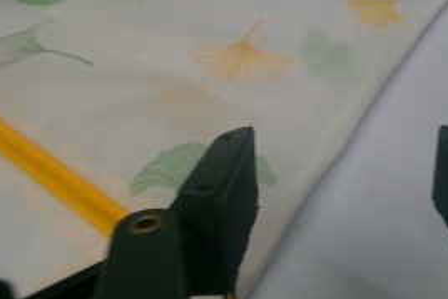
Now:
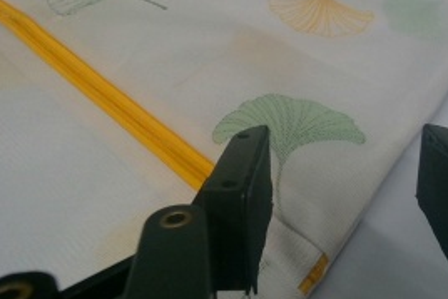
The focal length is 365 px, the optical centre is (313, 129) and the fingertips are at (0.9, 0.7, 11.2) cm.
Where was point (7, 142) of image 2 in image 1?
out of view
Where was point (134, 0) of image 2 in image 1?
[58, 57]
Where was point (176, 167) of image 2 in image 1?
[95, 221]
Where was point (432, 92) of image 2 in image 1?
[342, 129]
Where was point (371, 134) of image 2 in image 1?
[282, 174]
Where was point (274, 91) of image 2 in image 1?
[192, 139]
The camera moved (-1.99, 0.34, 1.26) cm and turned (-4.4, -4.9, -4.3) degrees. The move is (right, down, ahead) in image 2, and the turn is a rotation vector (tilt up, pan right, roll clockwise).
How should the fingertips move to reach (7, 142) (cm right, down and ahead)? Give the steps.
In image 1: out of view, so can't triangulate
Depth ≈ 16.8 cm
Right of the camera ≈ -14.3 cm
Down from the camera ≈ 0.6 cm
From the fingertips = (right, down, depth) − fingertips = (-14.3, 0.6, 16.8) − (0.9, 0.7, 11.2) = (-15.2, -0.1, 5.6) cm
Between the fingers? no
